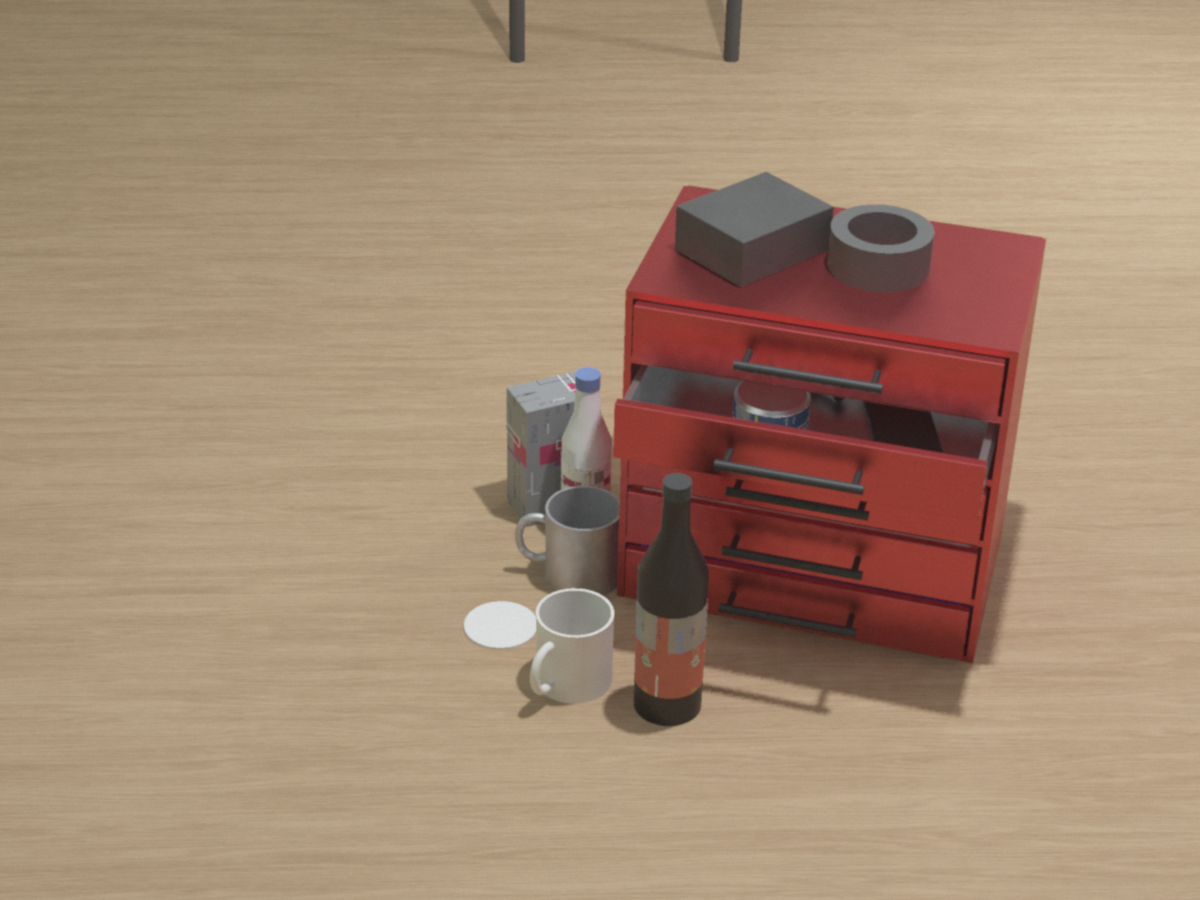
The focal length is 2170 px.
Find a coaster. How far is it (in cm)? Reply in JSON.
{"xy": [500, 625], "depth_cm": 251.0}
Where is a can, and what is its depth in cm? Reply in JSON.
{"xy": [771, 405], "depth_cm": 238.0}
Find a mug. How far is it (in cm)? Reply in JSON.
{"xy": [578, 539], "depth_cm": 251.1}
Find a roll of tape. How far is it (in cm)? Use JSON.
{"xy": [880, 248], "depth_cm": 232.1}
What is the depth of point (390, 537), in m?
2.654
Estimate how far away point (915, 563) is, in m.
2.407
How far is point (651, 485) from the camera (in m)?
2.450
